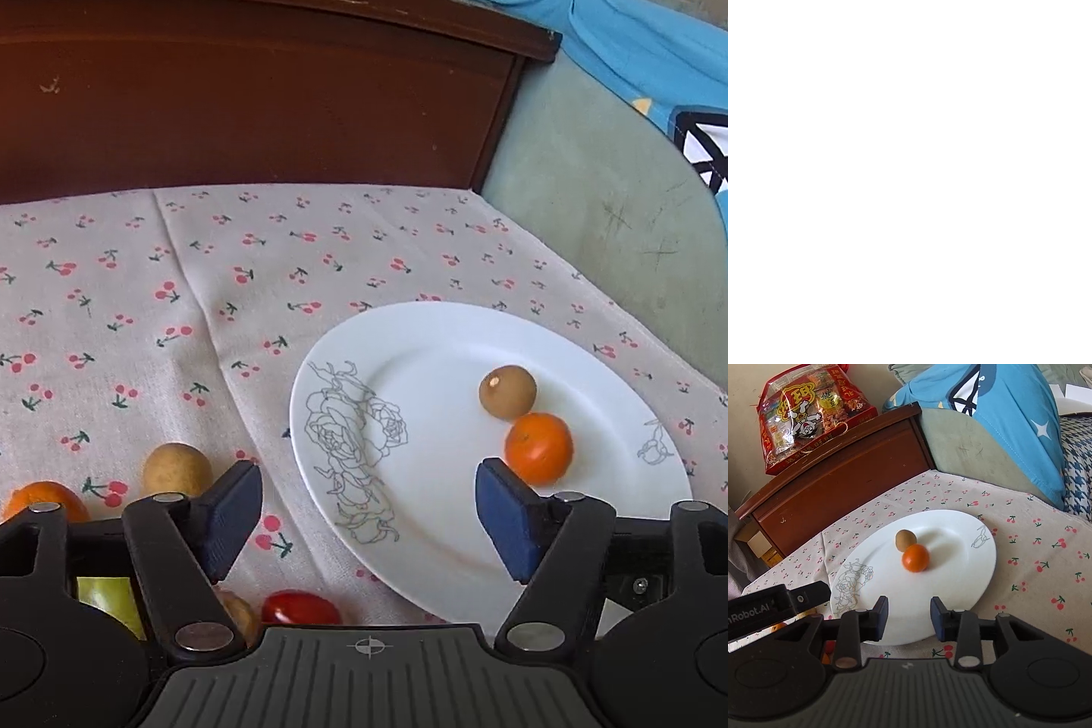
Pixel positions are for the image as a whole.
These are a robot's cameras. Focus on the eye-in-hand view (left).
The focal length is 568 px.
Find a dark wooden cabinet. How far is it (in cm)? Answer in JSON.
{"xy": [219, 83], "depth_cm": 36.3}
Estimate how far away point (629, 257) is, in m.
0.396
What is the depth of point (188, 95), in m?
0.360
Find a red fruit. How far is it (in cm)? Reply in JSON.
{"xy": [298, 607], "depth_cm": 16.7}
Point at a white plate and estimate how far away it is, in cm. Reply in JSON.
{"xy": [446, 340], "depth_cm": 31.3}
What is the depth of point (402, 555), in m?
0.195
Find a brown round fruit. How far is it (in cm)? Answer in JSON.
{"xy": [506, 389], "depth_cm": 27.4}
